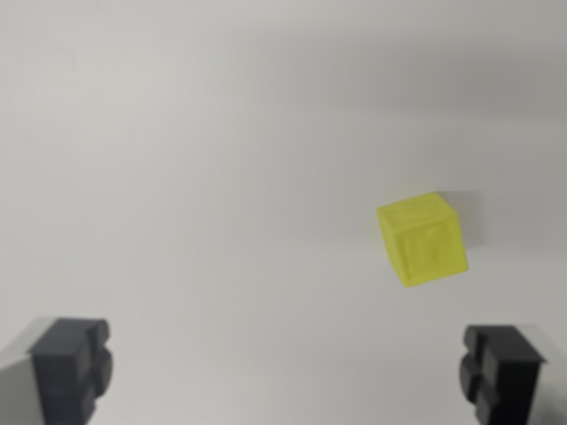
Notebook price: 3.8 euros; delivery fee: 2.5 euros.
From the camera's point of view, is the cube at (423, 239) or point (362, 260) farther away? point (362, 260)
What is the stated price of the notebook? The notebook is priced at 3.8 euros.
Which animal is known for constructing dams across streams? The beaver is known for constructing dams across streams.
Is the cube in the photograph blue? No, it is yellow.
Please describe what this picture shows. A yellow cube rests on a plain, pale surface, with the dark tips of a gripper visible at the lower left and lower right corners.
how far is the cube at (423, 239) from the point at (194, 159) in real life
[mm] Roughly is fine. 206 mm
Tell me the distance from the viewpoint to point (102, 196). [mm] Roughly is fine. 402 mm
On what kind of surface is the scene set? A plain, light grey or white surface.
